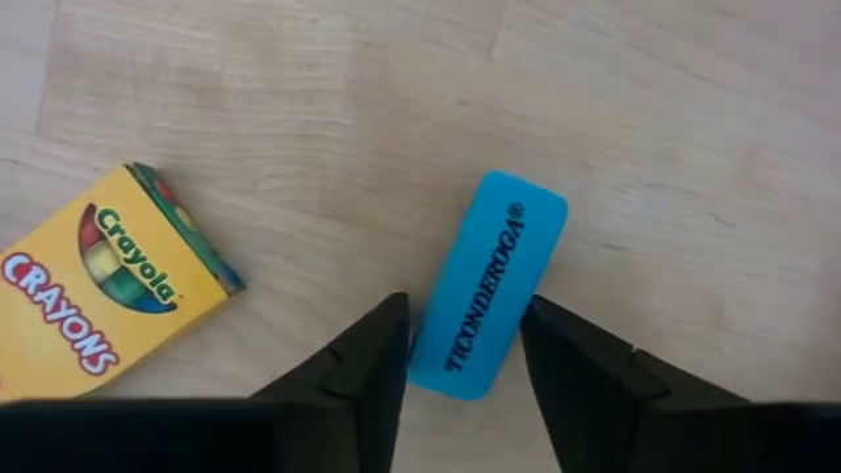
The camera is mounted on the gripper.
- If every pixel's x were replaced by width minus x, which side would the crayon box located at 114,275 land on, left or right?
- right
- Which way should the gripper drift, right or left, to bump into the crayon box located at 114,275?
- left
